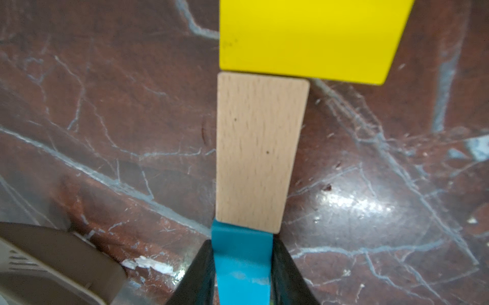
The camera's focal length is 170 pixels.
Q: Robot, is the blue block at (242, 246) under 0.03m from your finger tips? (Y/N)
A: Y
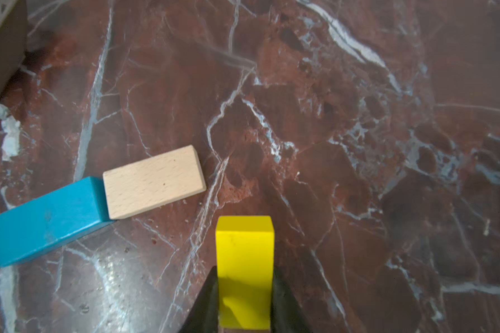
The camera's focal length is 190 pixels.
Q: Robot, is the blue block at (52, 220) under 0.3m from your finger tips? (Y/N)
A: Y
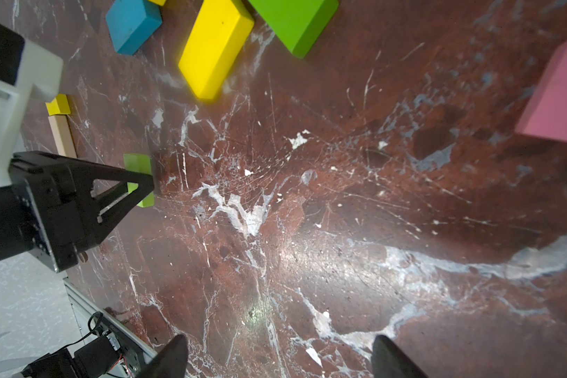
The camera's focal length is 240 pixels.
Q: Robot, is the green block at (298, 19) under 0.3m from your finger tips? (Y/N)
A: Y
